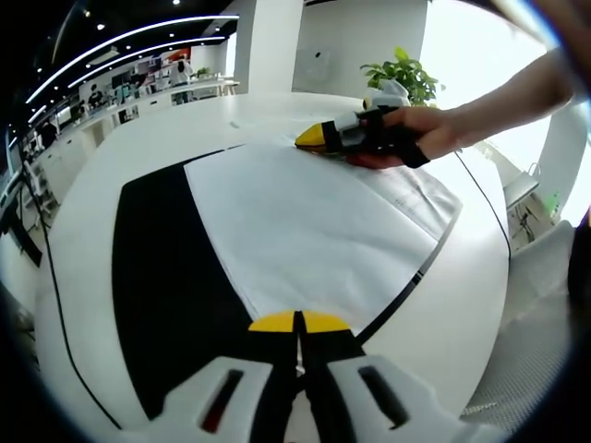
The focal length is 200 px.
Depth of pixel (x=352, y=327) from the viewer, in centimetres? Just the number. 11.5
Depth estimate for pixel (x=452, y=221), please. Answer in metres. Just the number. 0.222
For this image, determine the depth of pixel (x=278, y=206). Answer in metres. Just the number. 0.196
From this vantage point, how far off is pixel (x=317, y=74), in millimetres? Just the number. 2556
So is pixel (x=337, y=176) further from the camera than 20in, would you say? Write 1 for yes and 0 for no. 0
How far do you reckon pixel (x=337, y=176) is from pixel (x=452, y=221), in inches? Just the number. 7.4
